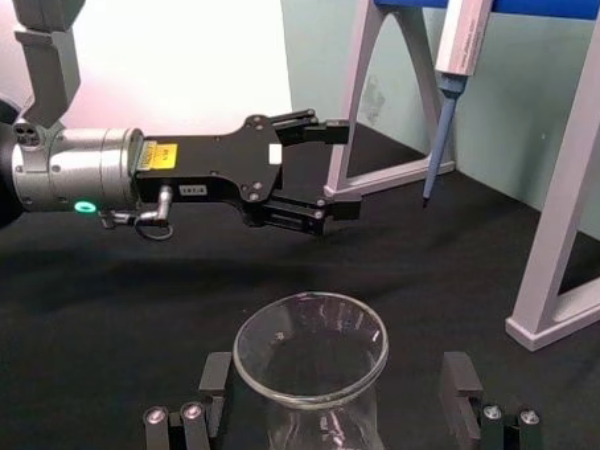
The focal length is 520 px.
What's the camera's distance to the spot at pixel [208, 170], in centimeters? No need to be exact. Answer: 34
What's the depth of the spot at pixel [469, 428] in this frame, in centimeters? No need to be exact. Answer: 14
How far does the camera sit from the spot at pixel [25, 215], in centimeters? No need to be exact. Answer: 62
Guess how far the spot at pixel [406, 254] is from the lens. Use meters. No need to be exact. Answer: 0.47
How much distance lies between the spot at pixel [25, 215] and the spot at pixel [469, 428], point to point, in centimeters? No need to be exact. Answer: 61
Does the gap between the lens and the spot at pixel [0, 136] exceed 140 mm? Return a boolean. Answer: True
